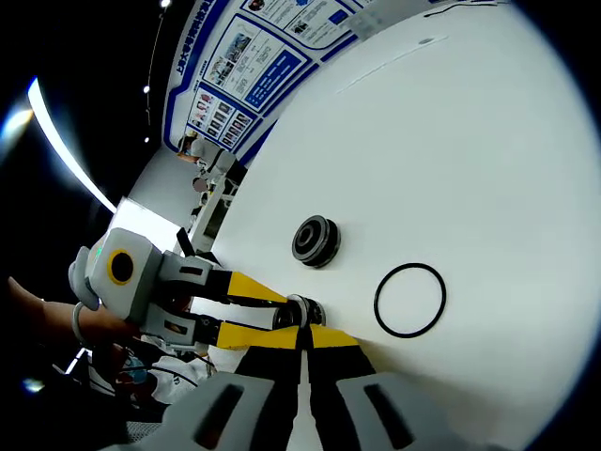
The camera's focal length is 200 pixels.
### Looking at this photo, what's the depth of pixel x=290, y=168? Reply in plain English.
Pixel x=290, y=168 sits about 34 cm away.

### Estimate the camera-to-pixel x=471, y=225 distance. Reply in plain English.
Maybe 8 cm.

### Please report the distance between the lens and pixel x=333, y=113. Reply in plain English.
The depth is 32 cm.

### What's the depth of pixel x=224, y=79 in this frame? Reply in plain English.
It's about 184 cm away.

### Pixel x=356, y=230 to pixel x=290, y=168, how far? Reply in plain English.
It comes to 22 cm.

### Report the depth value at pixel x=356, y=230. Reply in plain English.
The depth is 15 cm.

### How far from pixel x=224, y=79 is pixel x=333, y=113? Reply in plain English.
~255 cm

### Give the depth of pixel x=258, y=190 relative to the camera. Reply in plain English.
The camera is 43 cm from pixel x=258, y=190.

